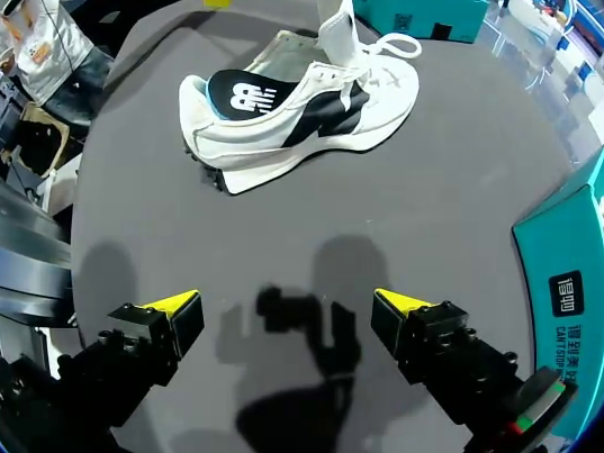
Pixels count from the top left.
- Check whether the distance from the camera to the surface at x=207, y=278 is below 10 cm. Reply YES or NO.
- NO.
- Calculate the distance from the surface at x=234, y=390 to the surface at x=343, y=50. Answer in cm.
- It's about 32.9 cm.
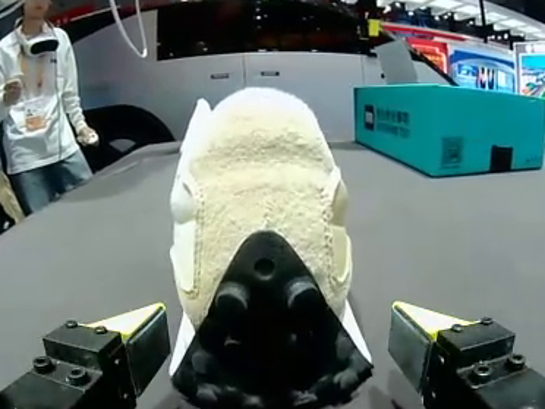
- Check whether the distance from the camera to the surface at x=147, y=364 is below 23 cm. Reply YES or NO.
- YES.
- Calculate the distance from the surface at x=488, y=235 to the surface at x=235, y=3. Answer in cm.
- It's about 271.8 cm.
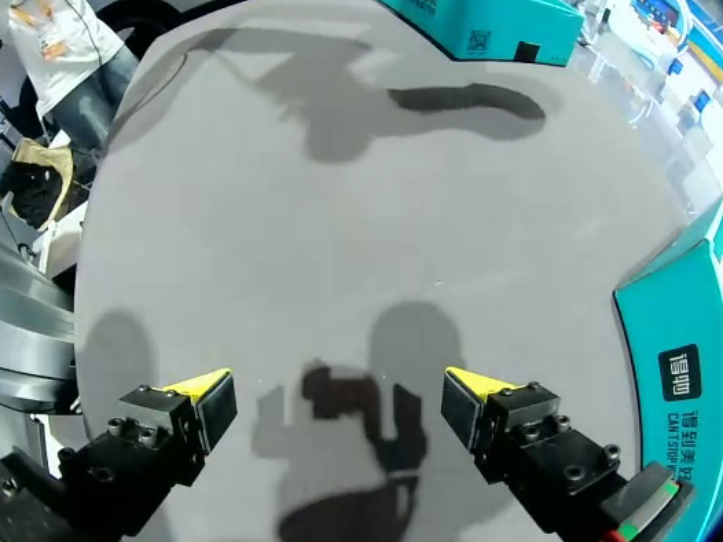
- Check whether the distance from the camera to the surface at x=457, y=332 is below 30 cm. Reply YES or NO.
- YES.
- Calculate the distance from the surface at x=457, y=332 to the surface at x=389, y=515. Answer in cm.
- It's about 16.4 cm.
